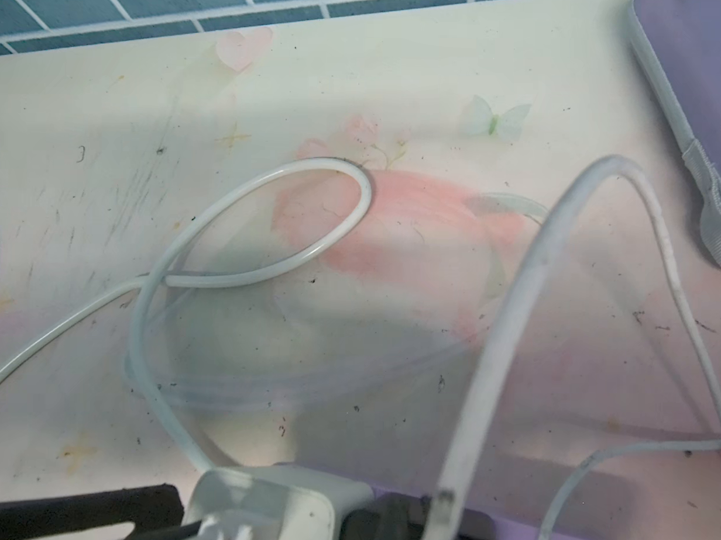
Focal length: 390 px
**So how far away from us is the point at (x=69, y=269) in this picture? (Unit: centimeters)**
It's roughly 31.2 cm from the lens.

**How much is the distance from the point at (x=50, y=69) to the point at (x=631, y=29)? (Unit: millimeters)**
I'd say 509 mm.

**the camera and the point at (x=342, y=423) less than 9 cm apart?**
no

